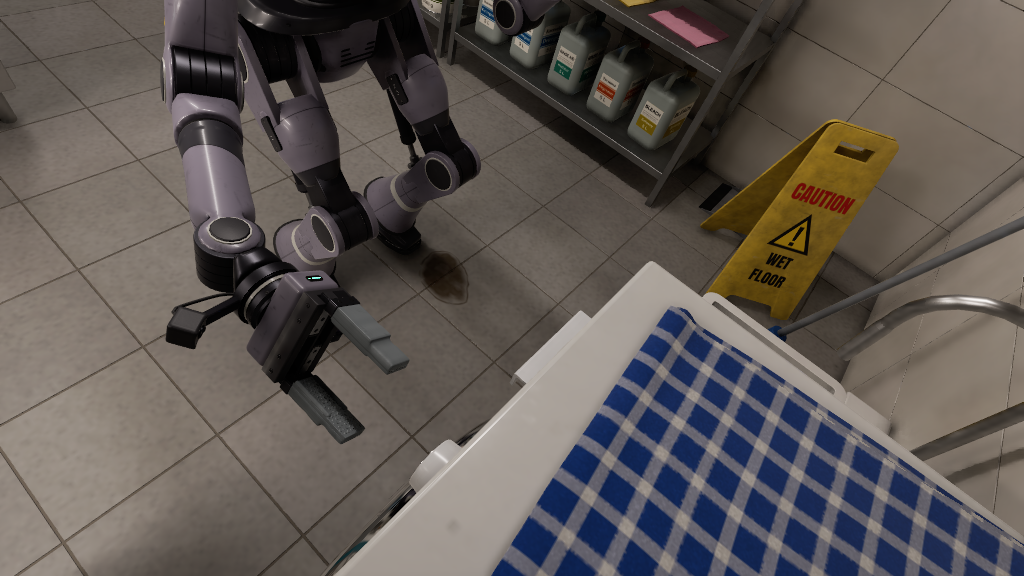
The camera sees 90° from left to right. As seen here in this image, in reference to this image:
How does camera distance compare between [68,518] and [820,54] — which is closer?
[68,518]

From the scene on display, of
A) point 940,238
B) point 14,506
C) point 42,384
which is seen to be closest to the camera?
point 14,506

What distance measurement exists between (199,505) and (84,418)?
0.326m

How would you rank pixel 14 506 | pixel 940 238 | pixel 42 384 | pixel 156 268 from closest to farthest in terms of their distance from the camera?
pixel 14 506
pixel 42 384
pixel 156 268
pixel 940 238

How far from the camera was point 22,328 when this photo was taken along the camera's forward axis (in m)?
1.188

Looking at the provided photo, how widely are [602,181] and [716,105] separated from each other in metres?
0.565

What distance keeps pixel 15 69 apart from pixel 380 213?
4.419 feet

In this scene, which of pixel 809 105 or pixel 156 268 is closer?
pixel 156 268

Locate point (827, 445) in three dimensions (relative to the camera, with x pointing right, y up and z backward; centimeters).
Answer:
(27.5, -13.7, -44.9)

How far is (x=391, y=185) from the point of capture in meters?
1.386

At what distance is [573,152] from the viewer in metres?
2.072

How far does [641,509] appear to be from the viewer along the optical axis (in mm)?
379

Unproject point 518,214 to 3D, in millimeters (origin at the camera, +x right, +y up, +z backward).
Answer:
(23, 255, -1785)

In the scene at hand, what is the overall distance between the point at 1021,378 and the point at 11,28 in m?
2.969

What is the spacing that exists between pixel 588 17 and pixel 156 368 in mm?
1721

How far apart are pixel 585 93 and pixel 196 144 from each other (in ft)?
5.745

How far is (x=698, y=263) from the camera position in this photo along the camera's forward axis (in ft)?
6.034

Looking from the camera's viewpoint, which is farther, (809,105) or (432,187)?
(809,105)

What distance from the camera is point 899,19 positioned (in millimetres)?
1573

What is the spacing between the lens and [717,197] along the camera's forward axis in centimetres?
209.8

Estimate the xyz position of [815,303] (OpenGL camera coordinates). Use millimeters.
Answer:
(1090, -56, -1850)

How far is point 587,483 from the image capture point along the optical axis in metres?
0.380

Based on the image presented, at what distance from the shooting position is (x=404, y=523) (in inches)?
13.45
